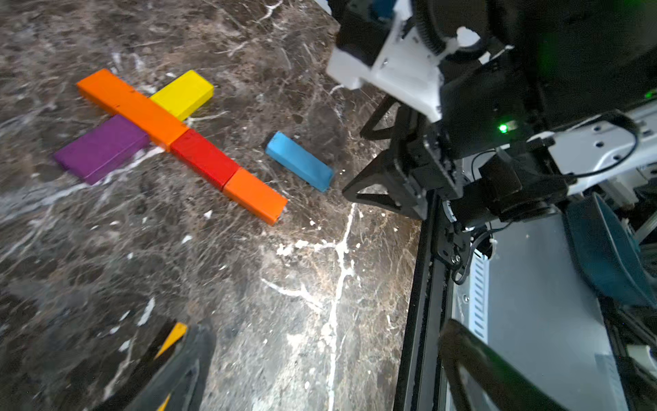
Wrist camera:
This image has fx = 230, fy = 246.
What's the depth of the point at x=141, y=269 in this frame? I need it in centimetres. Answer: 18.7 centimetres
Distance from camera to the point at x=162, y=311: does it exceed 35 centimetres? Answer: no
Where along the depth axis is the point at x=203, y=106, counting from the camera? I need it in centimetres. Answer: 26.7 centimetres
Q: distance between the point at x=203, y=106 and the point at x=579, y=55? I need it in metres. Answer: 0.304 metres
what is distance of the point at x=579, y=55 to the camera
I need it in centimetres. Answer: 9.7 centimetres
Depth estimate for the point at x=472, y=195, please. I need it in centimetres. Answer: 35.1 centimetres
